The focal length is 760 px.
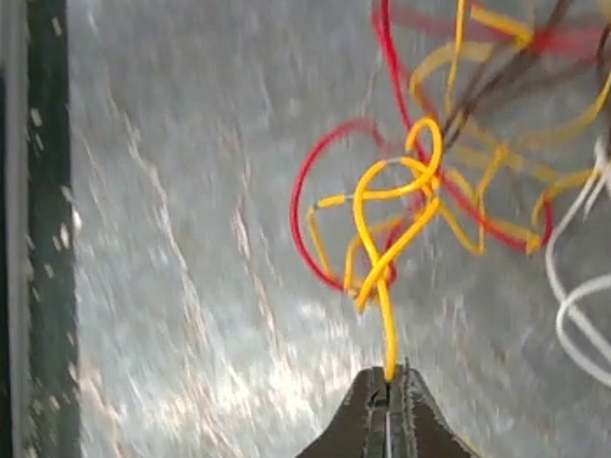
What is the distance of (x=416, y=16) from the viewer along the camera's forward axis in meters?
0.288

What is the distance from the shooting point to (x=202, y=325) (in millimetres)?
264

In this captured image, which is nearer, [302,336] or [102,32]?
[302,336]

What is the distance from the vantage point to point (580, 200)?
0.243 metres

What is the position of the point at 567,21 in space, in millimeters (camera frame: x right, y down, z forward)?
(95, -74, 270)

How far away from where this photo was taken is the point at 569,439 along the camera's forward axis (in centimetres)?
21.6

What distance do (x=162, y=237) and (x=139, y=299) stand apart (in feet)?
0.078

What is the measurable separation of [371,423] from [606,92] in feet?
0.624

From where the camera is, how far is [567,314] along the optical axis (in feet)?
0.756

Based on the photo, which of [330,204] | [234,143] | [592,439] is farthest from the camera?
[234,143]

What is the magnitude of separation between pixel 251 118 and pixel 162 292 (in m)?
0.072

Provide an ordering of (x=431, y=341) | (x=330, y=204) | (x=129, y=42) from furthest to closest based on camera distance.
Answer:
(x=129, y=42) > (x=330, y=204) > (x=431, y=341)

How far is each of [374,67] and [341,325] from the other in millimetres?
99

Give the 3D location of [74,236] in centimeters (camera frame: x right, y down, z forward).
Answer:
(-8.4, 0.3, 29.4)

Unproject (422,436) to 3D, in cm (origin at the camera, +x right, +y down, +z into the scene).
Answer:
(1.6, 2.9, 10.2)

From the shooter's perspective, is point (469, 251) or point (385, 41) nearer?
point (469, 251)

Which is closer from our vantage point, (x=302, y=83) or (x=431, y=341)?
(x=431, y=341)

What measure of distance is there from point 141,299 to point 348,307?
75 millimetres

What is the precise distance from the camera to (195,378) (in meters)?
0.258

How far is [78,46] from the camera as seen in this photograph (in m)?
0.328

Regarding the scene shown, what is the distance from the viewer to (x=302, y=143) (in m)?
0.281

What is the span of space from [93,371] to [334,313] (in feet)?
0.285

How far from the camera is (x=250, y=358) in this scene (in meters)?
0.255
